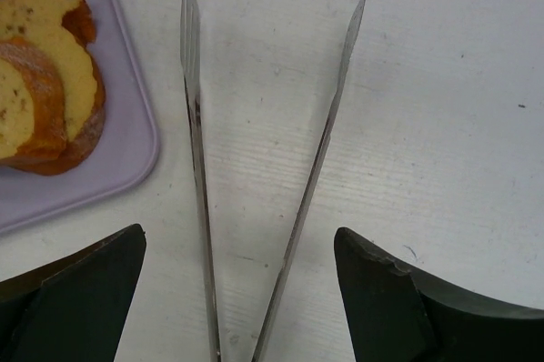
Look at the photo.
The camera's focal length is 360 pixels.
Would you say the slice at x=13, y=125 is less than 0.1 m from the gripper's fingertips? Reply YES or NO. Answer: NO.
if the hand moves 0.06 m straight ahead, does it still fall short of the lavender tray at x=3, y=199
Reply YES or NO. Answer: YES.
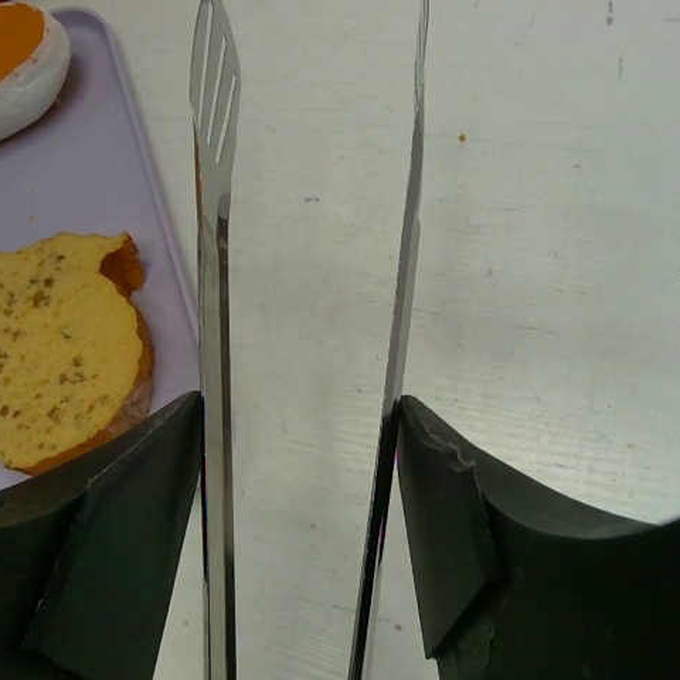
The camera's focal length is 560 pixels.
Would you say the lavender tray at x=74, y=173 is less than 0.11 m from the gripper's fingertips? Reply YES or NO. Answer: NO.
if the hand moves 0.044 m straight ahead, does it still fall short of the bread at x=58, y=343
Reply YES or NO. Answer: YES.
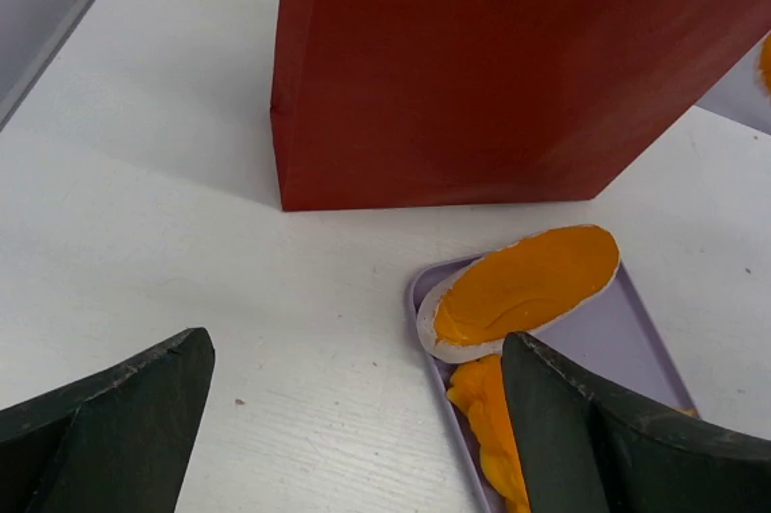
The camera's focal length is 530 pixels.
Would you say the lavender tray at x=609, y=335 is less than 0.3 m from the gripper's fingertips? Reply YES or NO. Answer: NO.
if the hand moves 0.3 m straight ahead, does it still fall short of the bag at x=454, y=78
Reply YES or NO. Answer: NO.
